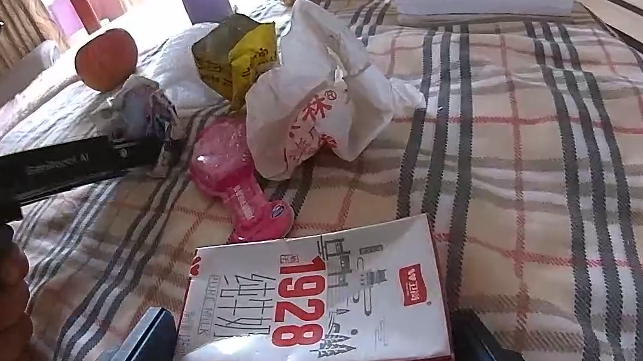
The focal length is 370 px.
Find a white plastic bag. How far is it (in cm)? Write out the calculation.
Location: (325, 96)
Edge pixels: (255, 169), (366, 49)
Size in the image = sqrt((366 - 255)**2 + (169 - 49)**2) = 163 px
Actual size ~ 7.8 cm
Distance from the camera = focal length * actual size / size in the image = 370 * 7.8 / 163 = 17.7 cm
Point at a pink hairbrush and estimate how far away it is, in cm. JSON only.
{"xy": [234, 181], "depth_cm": 19.1}
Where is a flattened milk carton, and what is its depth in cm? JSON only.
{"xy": [319, 314], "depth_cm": 10.5}
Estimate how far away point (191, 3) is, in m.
0.441
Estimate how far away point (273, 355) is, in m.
0.099
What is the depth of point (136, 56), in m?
0.446
